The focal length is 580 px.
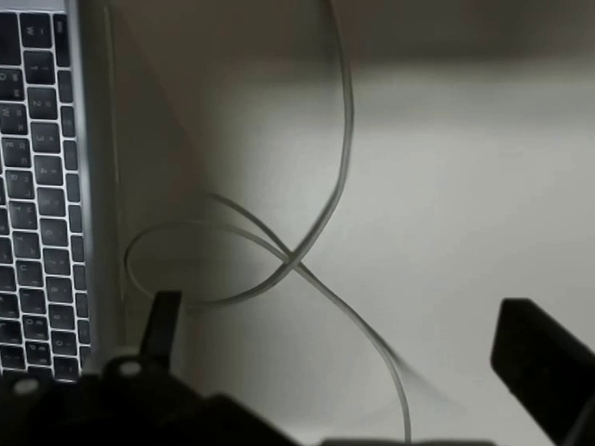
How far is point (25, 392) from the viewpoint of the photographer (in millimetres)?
97

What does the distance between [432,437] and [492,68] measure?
8.96 inches

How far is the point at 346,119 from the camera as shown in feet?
1.04

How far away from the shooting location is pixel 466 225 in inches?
13.23

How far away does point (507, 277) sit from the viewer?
345mm

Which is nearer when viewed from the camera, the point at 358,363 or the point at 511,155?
the point at 511,155

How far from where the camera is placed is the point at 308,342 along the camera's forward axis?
362 millimetres

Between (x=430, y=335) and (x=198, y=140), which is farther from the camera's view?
(x=430, y=335)

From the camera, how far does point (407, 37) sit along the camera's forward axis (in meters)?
0.31

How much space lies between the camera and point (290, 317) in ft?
1.17

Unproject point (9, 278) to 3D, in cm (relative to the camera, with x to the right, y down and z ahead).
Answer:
(-17.9, 3.5, 34.5)

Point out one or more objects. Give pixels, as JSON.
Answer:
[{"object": "thin white cable", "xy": [347, 120]}, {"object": "screen", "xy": [95, 198]}]

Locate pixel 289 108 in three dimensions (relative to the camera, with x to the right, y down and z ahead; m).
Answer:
(-0.005, -0.062, 0.320)

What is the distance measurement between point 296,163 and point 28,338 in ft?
0.67

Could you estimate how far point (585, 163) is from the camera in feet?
1.06

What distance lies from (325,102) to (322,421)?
0.672 ft

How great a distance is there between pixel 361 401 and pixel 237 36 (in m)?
0.23
